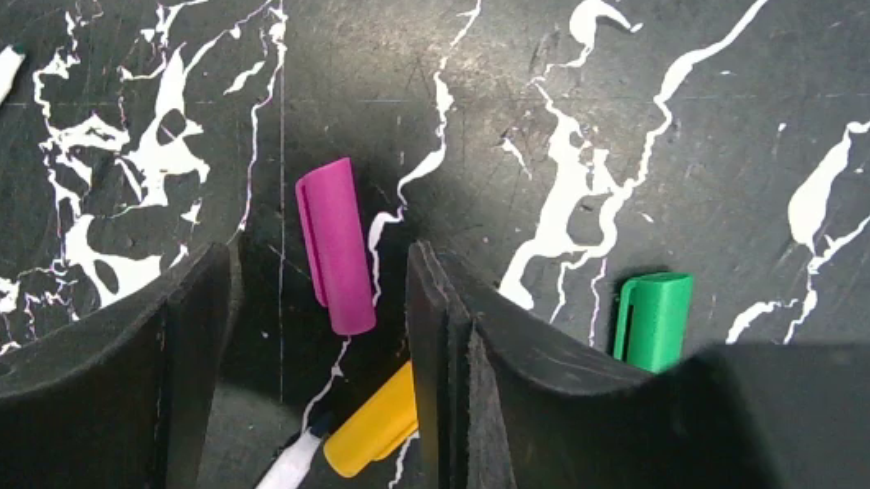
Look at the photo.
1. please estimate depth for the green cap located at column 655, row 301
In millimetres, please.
149 mm.
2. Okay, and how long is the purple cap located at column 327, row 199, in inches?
1.6 in.
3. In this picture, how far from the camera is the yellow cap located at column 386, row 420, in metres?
0.157 m.
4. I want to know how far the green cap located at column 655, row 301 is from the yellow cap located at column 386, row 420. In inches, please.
2.7 in.
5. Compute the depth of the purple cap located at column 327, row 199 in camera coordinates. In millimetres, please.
152 mm.
